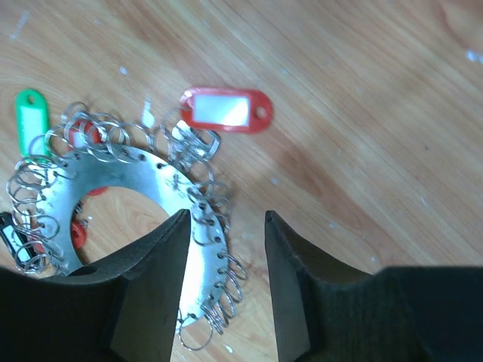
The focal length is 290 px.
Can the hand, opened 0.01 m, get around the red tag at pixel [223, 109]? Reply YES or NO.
NO
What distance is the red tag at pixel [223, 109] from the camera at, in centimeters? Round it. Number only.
15
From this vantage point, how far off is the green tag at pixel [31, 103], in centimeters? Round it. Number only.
18
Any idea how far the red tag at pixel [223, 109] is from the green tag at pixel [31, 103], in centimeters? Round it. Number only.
13
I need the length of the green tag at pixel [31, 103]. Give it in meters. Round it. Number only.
0.04
